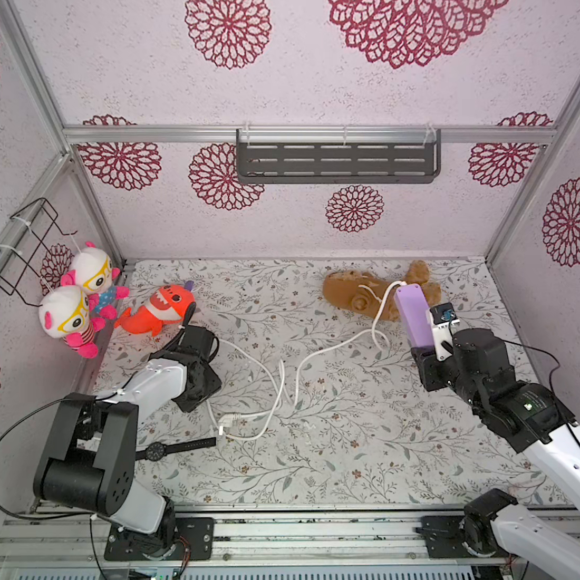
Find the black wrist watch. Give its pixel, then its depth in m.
(155, 451), 0.861 m
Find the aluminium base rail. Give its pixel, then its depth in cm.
(291, 543), 75.7 cm
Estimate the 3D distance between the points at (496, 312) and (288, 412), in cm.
66.0
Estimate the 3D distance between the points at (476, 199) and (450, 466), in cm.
72.9
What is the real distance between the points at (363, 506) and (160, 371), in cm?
51.5
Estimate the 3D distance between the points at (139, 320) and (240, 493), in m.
0.515
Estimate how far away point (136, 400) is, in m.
0.514
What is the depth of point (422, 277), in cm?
108.6
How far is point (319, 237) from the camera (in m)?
1.230
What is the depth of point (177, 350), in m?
0.754
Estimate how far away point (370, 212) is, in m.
1.164
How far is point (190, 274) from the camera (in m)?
1.206
